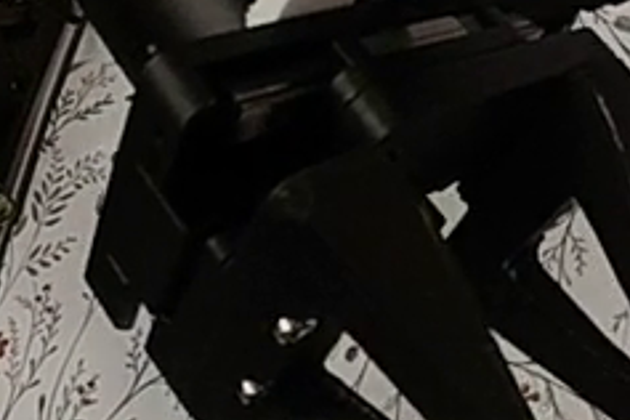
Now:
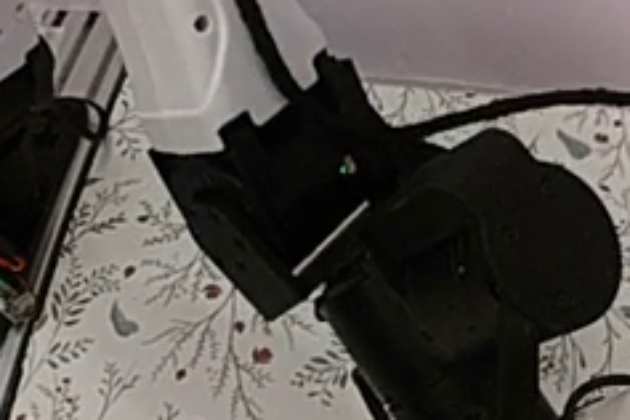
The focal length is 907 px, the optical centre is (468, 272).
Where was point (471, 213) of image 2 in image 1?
moved
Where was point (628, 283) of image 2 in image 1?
out of view
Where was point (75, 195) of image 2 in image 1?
[59, 83]
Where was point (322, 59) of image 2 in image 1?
moved
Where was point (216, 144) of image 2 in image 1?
out of view
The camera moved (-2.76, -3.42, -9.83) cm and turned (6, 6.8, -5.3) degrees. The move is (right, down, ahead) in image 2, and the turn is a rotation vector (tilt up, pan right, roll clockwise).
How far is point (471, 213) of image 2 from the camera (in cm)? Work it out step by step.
In image 1: it moved, so can't triangulate
Estimated depth: about 27.6 cm
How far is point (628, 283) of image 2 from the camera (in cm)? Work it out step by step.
In image 1: out of view, so can't triangulate
Estimated depth: about 59.7 cm
